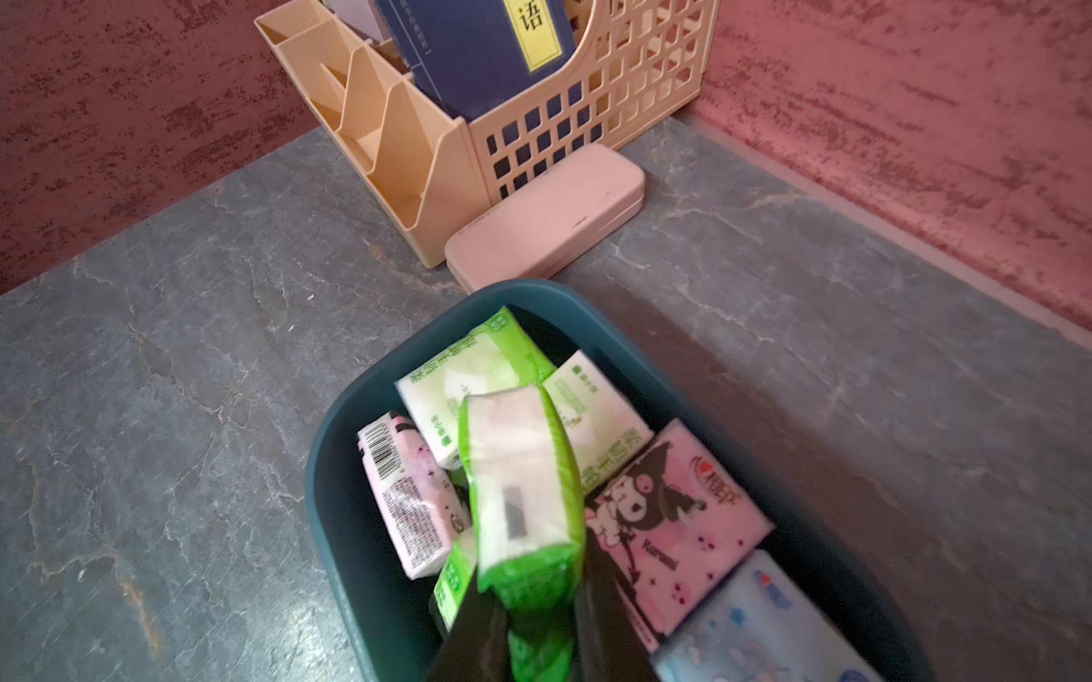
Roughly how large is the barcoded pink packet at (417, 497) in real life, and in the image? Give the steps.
True size ≈ 7.3 cm
Opposite edges: (383, 415), (444, 561)
Size in pixels = √((444 − 383)² + (561 − 415)²) = 158 px
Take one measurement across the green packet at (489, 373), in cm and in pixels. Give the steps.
True size ≈ 7.1 cm
Opposite edges: (419, 430), (531, 340)
Size in pixels = √((531 − 419)² + (430 − 340)²) = 144 px
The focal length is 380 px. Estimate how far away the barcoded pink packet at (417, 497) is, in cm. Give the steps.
Distance from the camera = focal length × true size ÷ size in pixels = 380 × 7.3 ÷ 158 = 17.6 cm
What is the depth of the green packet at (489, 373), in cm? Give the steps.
Distance from the camera = focal length × true size ÷ size in pixels = 380 × 7.1 ÷ 144 = 18.7 cm
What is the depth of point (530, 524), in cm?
7.5
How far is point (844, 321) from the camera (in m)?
0.250
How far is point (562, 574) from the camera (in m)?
0.069
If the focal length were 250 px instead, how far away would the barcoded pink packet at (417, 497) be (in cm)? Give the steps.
Distance from the camera = focal length × true size ÷ size in pixels = 250 × 7.3 ÷ 158 = 11.6 cm
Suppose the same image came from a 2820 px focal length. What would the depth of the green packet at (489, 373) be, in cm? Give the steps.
Distance from the camera = focal length × true size ÷ size in pixels = 2820 × 7.1 ÷ 144 = 139.0 cm
